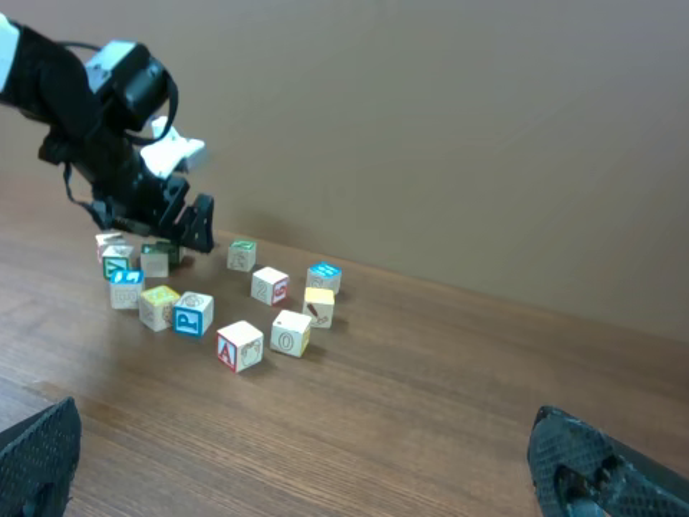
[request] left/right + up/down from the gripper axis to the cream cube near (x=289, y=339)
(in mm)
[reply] Left: 17mm; down: 174mm
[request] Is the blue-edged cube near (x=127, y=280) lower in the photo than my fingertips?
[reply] No
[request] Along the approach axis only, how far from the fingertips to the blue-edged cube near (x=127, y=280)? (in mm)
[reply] Approximately 342mm
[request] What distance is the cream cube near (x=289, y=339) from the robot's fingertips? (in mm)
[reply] Approximately 334mm
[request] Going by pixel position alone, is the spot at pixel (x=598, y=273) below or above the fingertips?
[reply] Above
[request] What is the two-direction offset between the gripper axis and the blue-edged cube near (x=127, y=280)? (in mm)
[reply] Left: 182mm; down: 144mm
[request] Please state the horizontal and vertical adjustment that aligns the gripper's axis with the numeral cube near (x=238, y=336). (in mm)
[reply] Left: 59mm; down: 158mm
